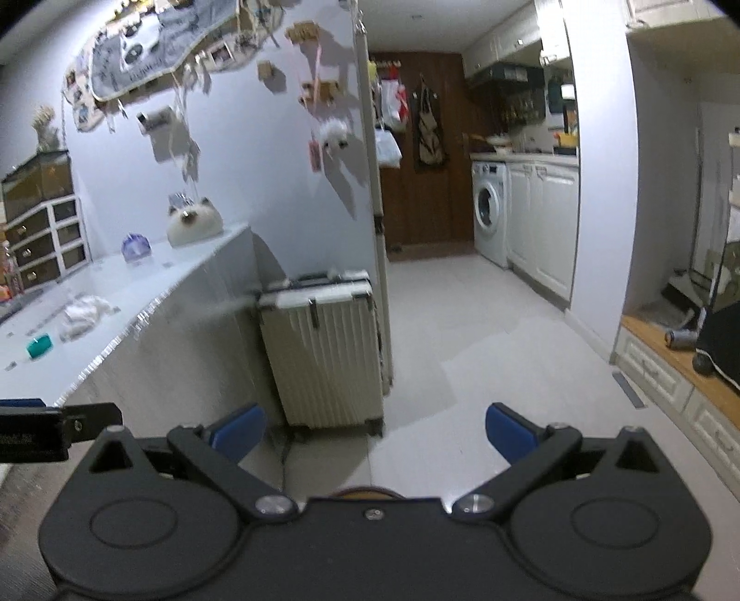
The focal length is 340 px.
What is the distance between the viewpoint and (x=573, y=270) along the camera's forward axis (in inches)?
65.14

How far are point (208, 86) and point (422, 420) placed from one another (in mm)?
1413

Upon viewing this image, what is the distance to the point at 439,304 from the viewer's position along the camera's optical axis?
2127 millimetres

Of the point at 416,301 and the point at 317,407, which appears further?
the point at 416,301

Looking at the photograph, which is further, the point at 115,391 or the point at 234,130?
the point at 234,130

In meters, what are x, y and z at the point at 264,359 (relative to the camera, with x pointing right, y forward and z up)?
(-0.360, 1.050, -0.120)

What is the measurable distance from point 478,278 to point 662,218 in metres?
1.500

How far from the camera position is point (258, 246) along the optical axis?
109.5cm

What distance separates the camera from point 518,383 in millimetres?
1360

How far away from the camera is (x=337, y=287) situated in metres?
1.022

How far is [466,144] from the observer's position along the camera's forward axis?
287.1cm

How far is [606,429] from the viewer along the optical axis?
3.389 ft

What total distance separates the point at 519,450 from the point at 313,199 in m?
1.073

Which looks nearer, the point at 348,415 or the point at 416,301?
the point at 348,415

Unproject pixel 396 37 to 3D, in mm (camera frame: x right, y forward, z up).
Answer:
(155, 2148, 2382)

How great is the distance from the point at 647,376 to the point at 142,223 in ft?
6.837

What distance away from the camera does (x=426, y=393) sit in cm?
138.6

